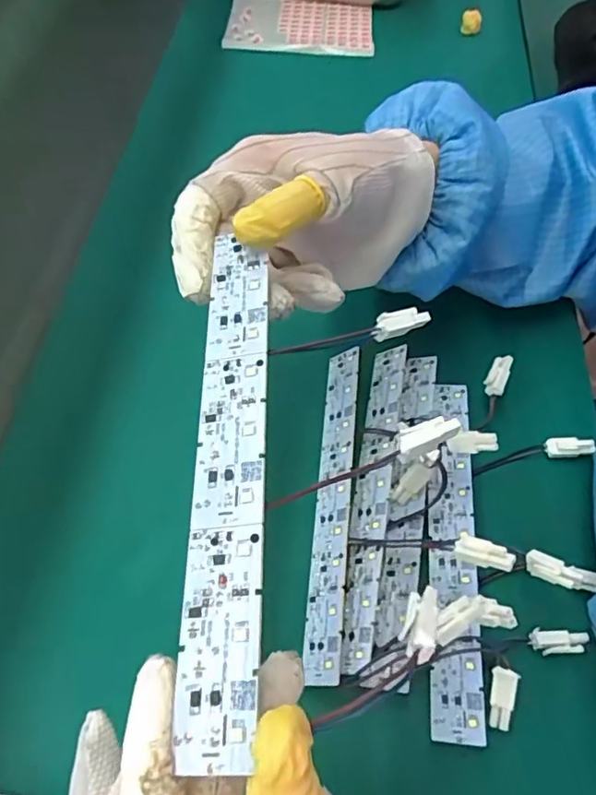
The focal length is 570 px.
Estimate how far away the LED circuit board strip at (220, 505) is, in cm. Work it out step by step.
Edge pixels: (247, 248), (209, 775)
True span: about 17.6 cm
Span in pixels = sqrt((247 - 209)^2 + (775 - 248)^2) = 528 px
Depth = focal length * true span / span in pixels = 570 * 17.6 / 528 = 19.0 cm
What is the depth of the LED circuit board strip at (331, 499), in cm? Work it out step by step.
Edge pixels: (341, 352), (320, 686)
True span: about 18.4 cm
Span in pixels = sqrt((341 - 320)^2 + (686 - 352)^2) = 335 px
Depth = focal length * true span / span in pixels = 570 * 18.4 / 335 = 31.3 cm
